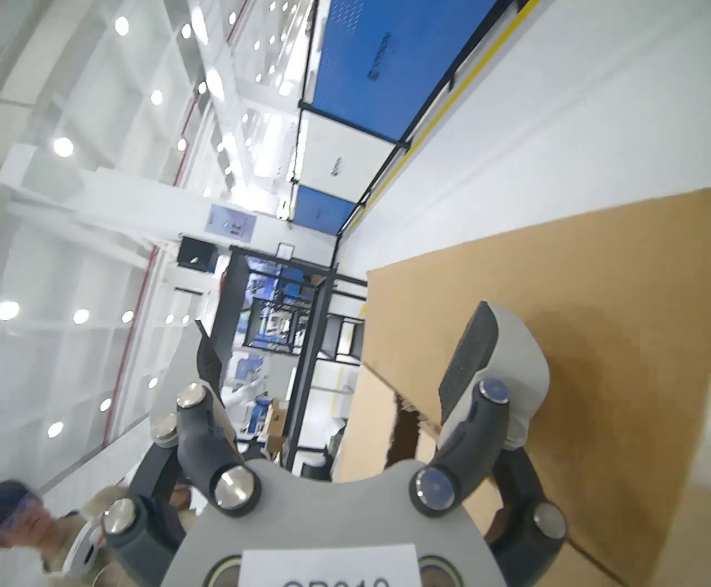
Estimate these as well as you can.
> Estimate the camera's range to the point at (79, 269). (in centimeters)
About 435.9 cm from the camera.
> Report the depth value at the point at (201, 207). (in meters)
It's 4.083 m away.
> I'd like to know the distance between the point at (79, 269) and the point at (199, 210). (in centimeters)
Straight line: 237.0 cm.
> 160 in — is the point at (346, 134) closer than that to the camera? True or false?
true
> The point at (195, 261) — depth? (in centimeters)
Maybe 424.3 cm.
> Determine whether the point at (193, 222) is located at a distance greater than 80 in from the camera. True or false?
true
